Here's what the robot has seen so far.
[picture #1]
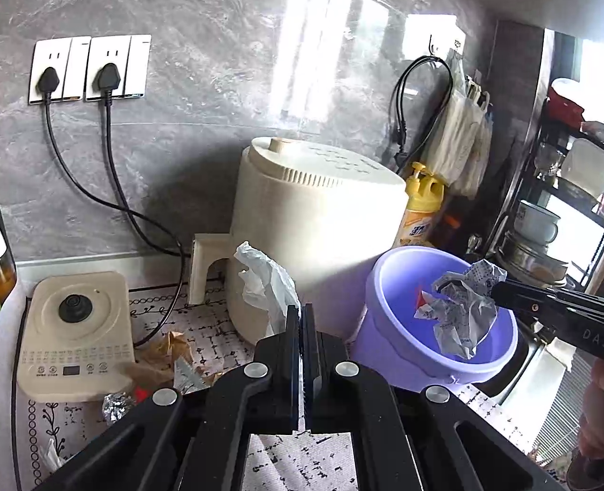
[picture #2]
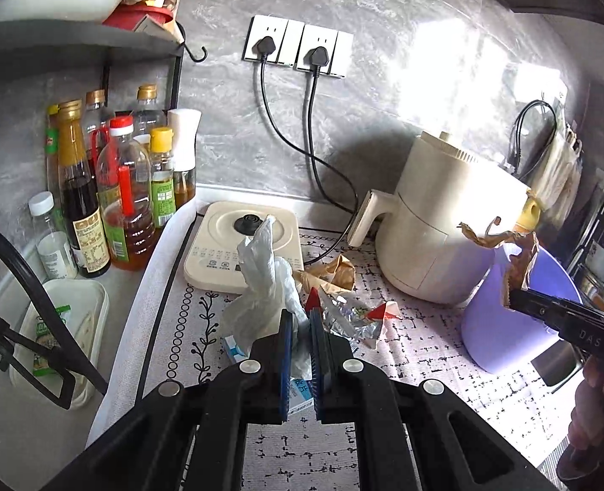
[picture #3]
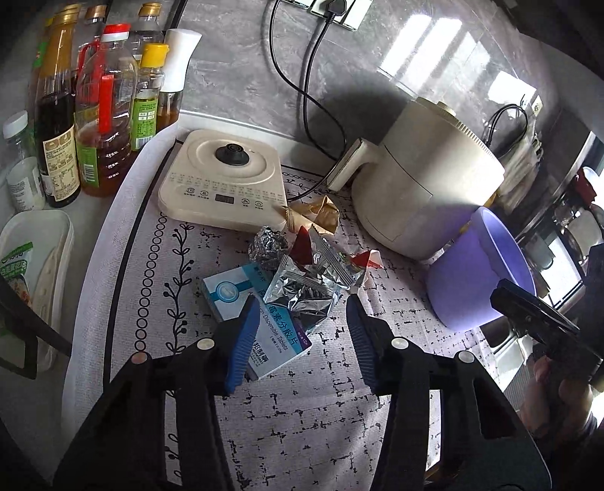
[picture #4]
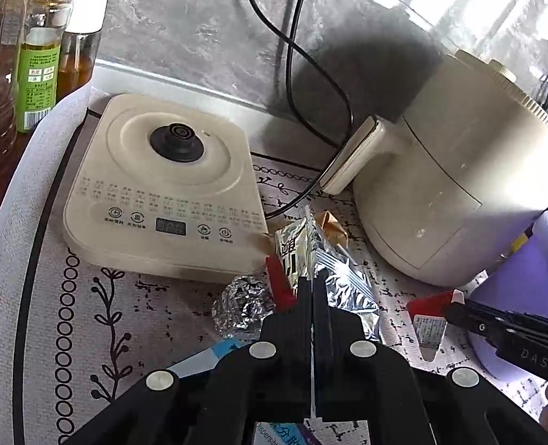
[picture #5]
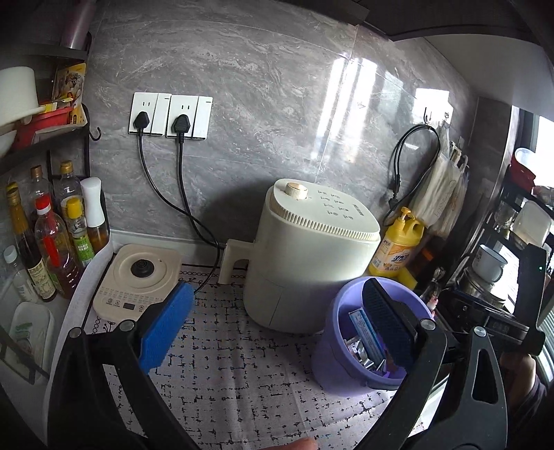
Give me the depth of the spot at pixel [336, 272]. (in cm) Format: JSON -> {"value_cm": 31.1}
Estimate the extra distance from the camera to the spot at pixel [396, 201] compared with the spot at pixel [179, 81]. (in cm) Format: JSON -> {"value_cm": 20.6}
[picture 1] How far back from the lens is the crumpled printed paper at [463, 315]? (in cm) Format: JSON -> {"value_cm": 19.5}
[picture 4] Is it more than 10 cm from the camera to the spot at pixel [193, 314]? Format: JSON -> {"value": true}
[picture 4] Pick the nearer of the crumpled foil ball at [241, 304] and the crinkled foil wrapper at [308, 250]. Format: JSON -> {"value": "crinkled foil wrapper"}
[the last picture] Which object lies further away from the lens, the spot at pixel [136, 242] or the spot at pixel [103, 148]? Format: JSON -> {"value": "spot at pixel [136, 242]"}
